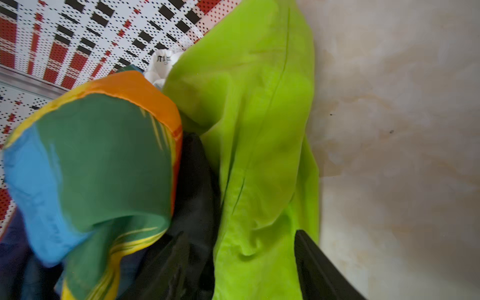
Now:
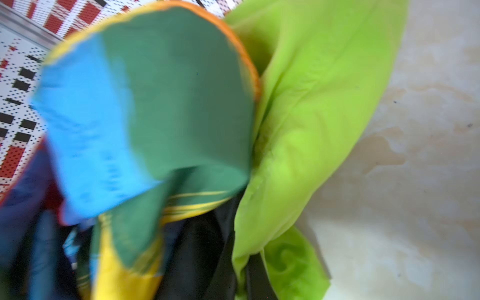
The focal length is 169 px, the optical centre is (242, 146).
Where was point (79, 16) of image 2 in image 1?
[70, 66]
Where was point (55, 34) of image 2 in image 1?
[54, 83]
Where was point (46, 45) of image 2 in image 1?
[47, 94]
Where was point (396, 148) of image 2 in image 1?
[334, 159]
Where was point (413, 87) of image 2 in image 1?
[344, 99]
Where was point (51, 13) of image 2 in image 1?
[47, 67]
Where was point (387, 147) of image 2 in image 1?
[327, 159]
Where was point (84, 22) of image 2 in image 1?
[76, 69]
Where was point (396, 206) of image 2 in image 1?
[337, 215]
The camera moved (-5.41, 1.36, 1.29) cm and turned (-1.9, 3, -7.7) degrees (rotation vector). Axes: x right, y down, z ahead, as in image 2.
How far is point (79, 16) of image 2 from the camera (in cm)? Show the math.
In image 1: (70, 66)
Lens distortion: small, but non-square pixels can throw off triangulation
Estimated depth ~ 37.5 cm
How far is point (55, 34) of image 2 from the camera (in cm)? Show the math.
In image 1: (54, 83)
Lens distortion: small, but non-square pixels can throw off triangulation
Estimated depth ~ 42.6 cm
